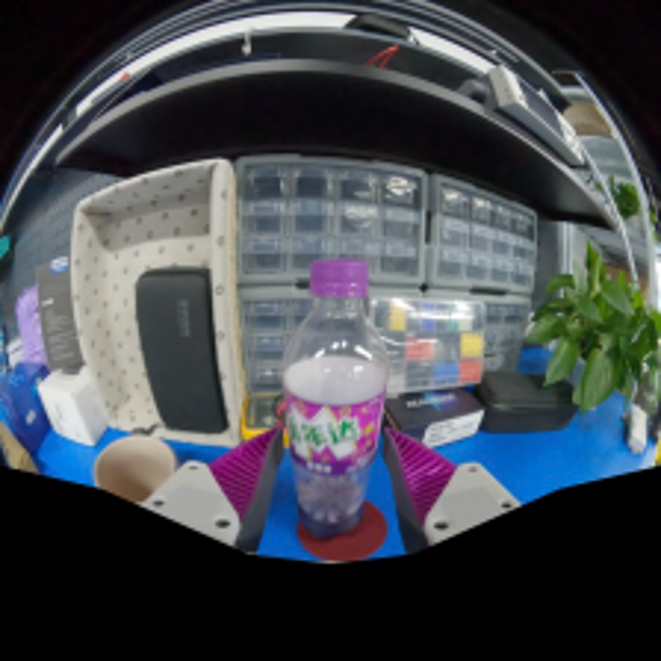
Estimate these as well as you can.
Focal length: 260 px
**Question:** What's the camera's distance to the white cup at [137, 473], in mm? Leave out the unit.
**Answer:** 173

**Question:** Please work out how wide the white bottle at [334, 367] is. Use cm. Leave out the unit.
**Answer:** 5.1

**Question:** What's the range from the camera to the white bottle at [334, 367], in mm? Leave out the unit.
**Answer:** 119

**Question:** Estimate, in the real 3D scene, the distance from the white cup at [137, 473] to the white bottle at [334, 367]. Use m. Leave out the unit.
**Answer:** 0.248

